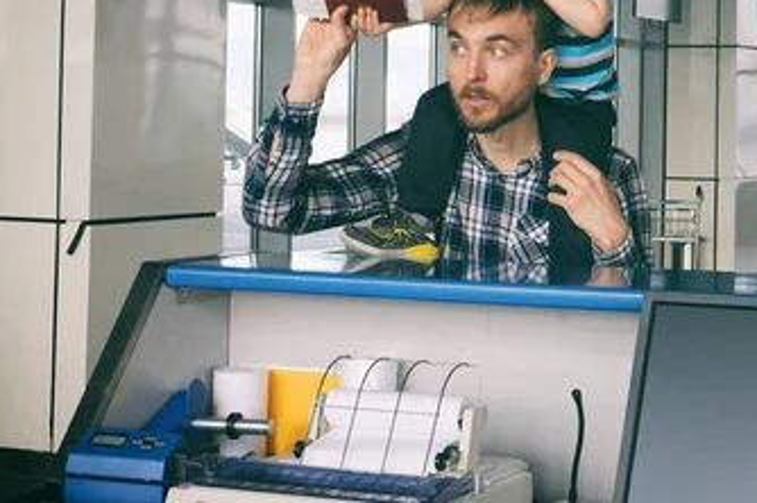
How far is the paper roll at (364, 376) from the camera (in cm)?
341.2
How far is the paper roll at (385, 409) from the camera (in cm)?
323.6
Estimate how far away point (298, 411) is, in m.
3.564
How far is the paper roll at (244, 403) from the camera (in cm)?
354.3
